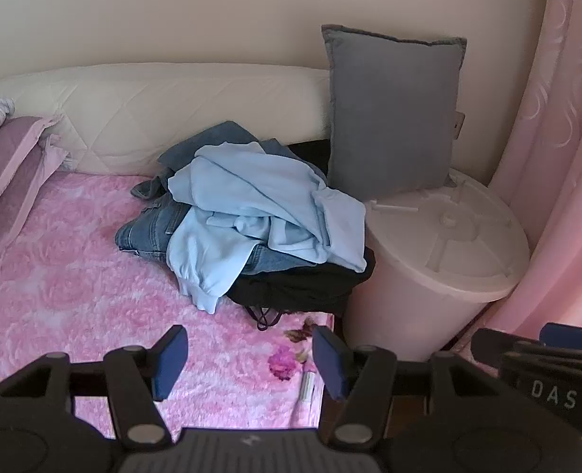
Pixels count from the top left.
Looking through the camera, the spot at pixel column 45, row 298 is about 0.59 metres away.
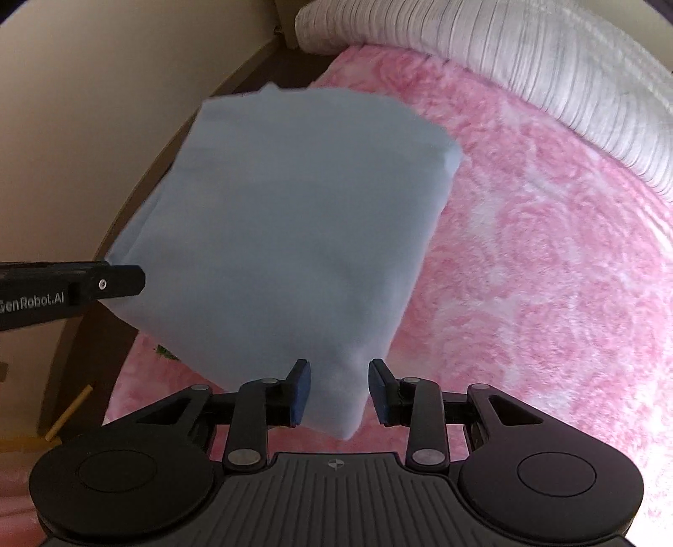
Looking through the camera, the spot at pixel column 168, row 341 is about 0.20 metres away.
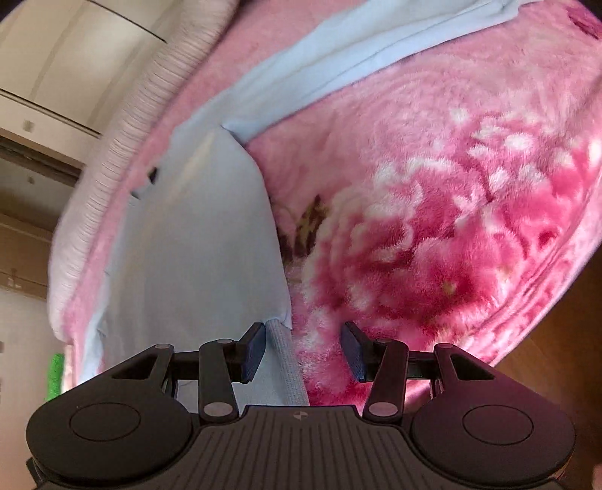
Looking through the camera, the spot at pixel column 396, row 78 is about 0.17 metres away.
